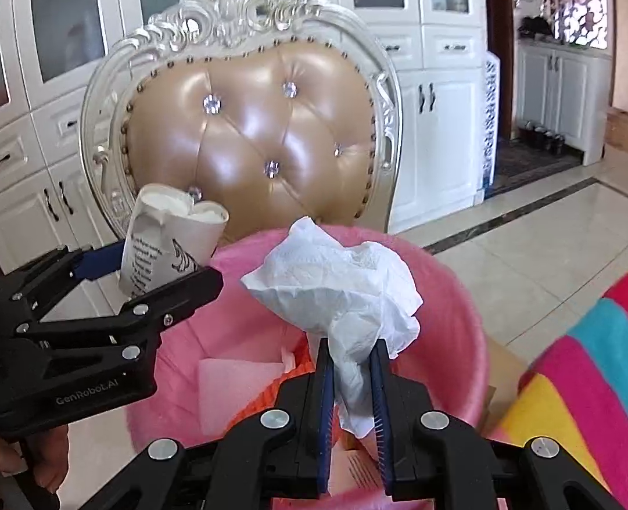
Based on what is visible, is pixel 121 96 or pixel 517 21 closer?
pixel 121 96

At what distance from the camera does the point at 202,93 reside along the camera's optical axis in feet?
1.528

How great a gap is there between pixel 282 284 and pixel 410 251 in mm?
167

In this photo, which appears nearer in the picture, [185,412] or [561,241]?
[185,412]

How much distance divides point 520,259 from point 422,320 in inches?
59.14

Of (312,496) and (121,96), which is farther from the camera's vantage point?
(121,96)

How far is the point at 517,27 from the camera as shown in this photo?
231.4cm

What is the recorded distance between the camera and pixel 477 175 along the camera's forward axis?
1.833 m

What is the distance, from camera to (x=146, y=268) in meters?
0.173

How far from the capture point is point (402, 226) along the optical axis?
175.7cm

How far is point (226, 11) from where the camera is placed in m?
0.469

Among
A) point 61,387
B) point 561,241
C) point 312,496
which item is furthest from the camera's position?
point 561,241

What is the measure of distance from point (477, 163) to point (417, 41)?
0.790 meters

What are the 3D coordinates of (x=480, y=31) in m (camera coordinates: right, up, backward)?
(0.787, 1.114, -1.372)

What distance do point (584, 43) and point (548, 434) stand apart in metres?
3.394

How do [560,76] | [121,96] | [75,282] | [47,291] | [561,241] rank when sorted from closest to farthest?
[47,291]
[75,282]
[121,96]
[561,241]
[560,76]

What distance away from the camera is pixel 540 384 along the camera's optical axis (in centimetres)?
19.4

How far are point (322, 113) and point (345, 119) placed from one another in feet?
0.154

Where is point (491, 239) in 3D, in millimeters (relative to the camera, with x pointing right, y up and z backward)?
(881, 84, -1640)

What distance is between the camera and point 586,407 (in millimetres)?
165

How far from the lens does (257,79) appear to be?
49.3 centimetres

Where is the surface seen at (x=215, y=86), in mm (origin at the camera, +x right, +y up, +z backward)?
(-148, 245, -472)

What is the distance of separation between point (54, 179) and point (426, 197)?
64.94 inches
